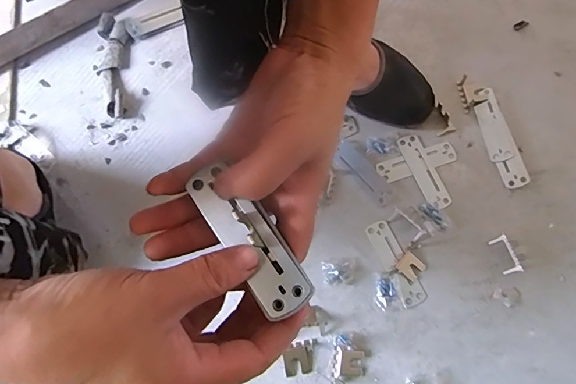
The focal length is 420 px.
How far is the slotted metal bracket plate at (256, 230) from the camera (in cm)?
24.1
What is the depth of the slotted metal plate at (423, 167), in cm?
48.9
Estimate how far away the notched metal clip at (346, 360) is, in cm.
41.8
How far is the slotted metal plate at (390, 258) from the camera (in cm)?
45.4
